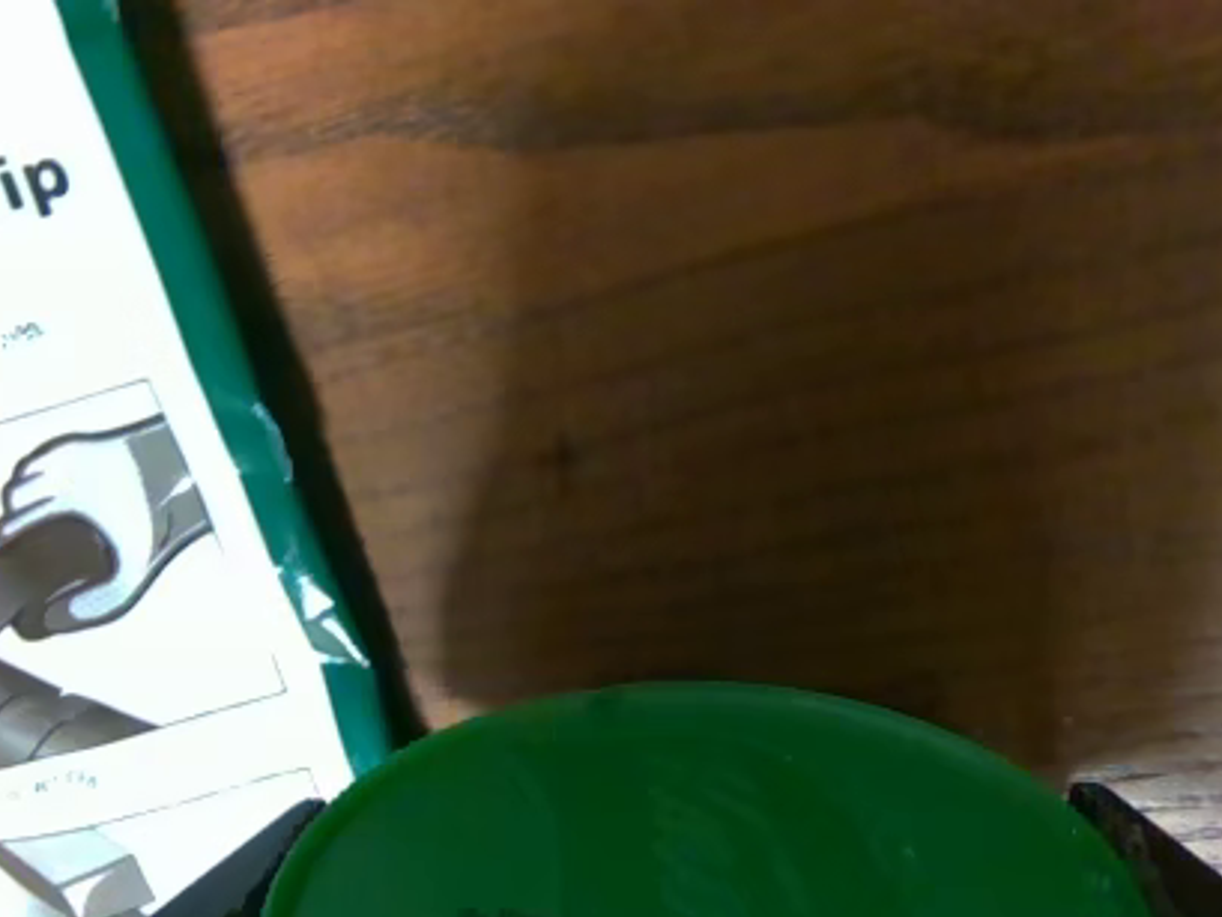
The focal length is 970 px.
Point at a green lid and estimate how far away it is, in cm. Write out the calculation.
Position in the image: (691, 879)
Endpoints: (276, 879), (1127, 879)
Apparent span = 1127 - 276 = 851 px
Physical span ~ 6.3 cm
Distance from the camera = focal length * physical span / apparent span = 970 * 6.3 / 851 = 7.2 cm
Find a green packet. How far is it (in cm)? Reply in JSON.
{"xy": [61, 685], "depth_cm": 11.4}
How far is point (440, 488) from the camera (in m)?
0.11
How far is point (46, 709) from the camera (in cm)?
11.5
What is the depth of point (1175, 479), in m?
0.09
